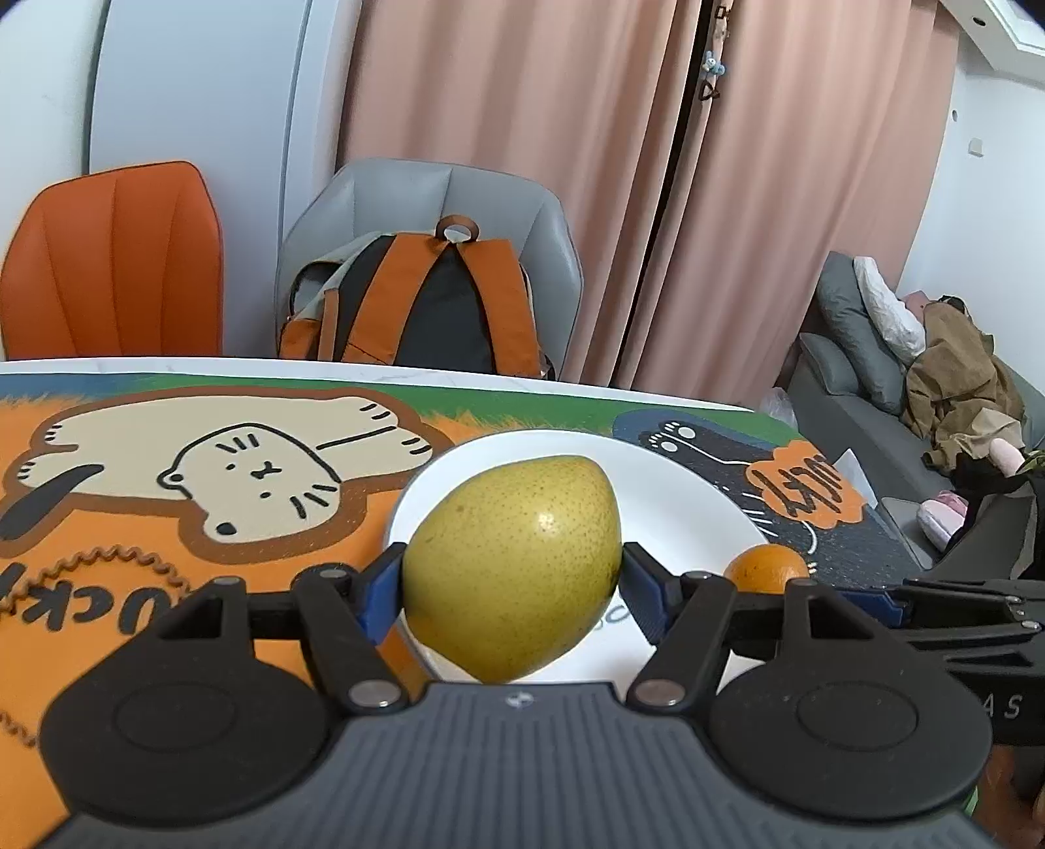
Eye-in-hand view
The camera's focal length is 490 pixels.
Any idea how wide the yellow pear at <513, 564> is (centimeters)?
Approximately 6.1cm.

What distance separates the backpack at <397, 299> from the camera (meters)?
Approximately 0.610m.

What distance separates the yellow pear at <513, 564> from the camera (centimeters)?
Approximately 11.4cm.

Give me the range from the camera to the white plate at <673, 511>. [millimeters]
Approximately 284mm.

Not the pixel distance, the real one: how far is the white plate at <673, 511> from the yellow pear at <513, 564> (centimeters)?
Approximately 19.5cm.

